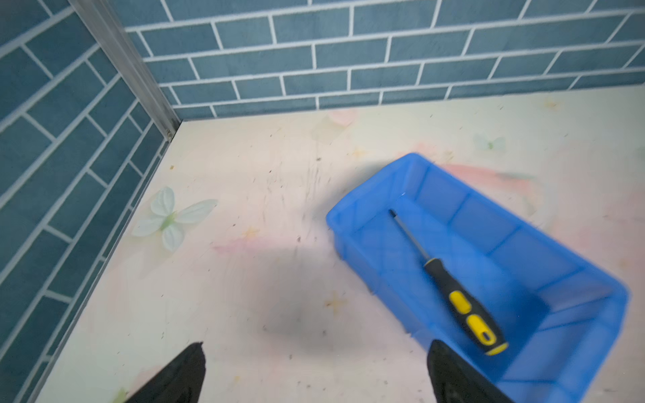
Prompt: how far the screwdriver located at [453, 290] from pixel [260, 80]
Response: 17.2 inches

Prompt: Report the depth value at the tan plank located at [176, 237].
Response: I don't see a tan plank.

Prompt: closest to cam between pixel [575, 372] and pixel [356, 316]?
Response: Pixel [575, 372]

